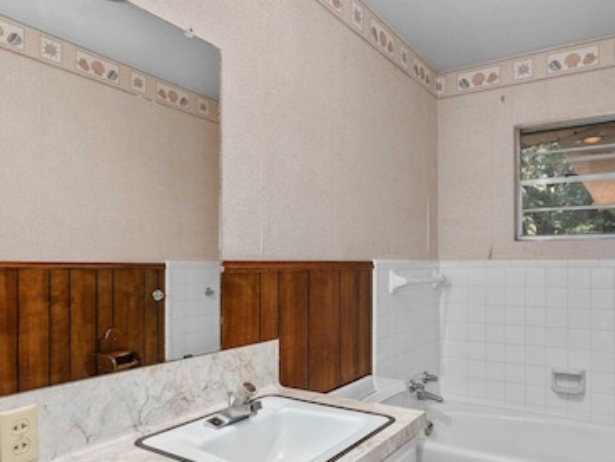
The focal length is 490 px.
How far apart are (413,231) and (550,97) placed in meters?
1.11

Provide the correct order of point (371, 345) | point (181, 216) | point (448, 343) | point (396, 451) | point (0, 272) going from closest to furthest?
1. point (0, 272)
2. point (396, 451)
3. point (181, 216)
4. point (371, 345)
5. point (448, 343)

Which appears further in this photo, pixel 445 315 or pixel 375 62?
pixel 445 315

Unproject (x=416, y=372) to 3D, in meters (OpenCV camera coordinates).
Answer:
(0.64, 0.82, 2.75)

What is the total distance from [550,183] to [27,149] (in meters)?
2.74

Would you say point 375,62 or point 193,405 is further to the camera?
point 375,62

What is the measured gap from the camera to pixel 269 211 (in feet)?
5.74

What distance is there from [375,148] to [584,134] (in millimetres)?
1340

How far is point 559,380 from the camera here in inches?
106

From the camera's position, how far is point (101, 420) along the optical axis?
1146mm

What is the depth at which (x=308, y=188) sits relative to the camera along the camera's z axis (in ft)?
6.44

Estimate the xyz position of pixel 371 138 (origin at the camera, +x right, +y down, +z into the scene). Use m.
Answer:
(0.32, -0.45, 2.44)

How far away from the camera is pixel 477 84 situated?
307 centimetres

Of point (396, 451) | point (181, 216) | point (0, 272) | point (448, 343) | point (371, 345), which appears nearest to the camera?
point (0, 272)

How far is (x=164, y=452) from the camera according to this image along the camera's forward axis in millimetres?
1093

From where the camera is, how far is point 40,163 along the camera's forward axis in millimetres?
1120

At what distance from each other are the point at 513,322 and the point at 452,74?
1.60 m

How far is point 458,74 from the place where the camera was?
10.3ft

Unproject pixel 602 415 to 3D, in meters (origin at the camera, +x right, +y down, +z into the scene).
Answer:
(1.64, 1.03, 2.58)

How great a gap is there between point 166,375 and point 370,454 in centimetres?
60

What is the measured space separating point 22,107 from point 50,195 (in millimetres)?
190

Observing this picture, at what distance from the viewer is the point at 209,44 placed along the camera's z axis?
1.56 metres

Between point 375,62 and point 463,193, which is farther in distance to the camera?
point 463,193
